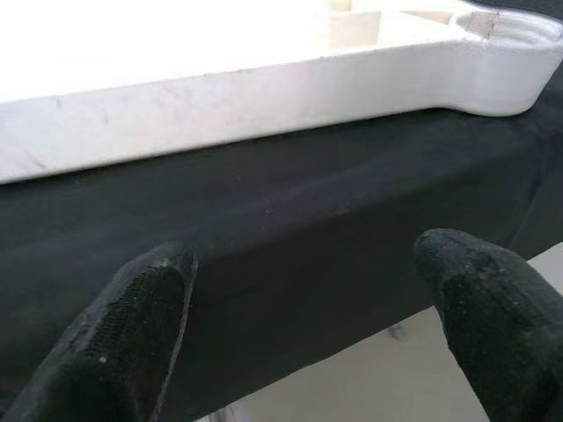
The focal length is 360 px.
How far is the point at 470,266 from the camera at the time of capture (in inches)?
3.04

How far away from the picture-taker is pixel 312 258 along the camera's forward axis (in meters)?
0.173

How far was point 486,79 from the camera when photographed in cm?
21.2

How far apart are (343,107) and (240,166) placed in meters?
0.069

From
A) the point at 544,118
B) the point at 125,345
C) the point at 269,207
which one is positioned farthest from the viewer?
the point at 544,118

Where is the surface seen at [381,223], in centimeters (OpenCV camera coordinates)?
(4.9, 0.6, 18.1)

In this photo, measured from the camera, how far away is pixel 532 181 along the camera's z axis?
22.2 centimetres

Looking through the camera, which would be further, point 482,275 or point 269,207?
point 269,207

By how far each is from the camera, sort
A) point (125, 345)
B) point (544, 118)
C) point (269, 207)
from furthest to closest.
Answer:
point (544, 118) → point (269, 207) → point (125, 345)

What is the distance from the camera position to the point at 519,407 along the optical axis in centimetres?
6.3

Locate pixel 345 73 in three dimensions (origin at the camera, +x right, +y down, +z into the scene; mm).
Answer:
(32, -73, 188)

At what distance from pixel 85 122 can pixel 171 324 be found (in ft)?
0.405

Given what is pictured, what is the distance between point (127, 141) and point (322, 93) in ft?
0.339

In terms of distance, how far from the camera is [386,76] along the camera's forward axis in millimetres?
199

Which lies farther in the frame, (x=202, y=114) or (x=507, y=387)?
(x=202, y=114)

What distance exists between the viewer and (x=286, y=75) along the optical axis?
17.7cm

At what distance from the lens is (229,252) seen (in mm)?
150

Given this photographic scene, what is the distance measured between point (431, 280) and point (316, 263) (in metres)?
0.087

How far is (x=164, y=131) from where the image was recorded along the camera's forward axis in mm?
178

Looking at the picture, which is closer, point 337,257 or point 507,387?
point 507,387

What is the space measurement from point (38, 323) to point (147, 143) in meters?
0.093

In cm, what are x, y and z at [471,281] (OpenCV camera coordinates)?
(3.9, 1.5, 7.5)

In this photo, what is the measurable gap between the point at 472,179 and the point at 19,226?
22.3 cm
